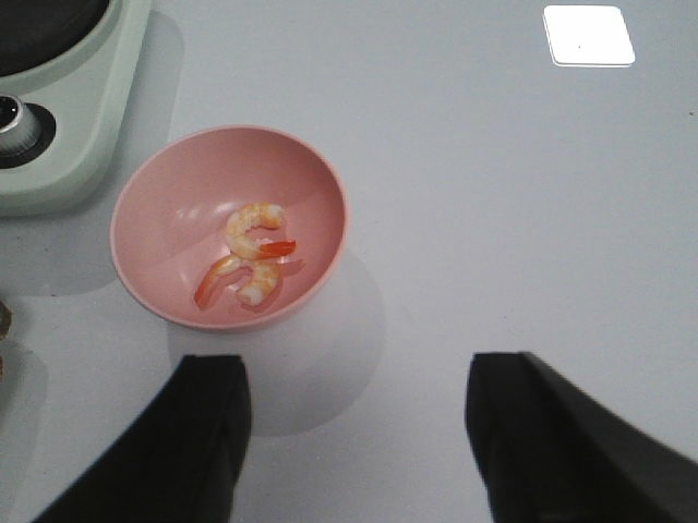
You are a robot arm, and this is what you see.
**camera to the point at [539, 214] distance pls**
38.0 centimeters

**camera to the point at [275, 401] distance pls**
32.1 centimeters

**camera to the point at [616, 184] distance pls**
39.3 centimeters

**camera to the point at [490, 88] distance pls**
43.6 centimeters

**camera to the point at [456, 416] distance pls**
31.6 centimeters

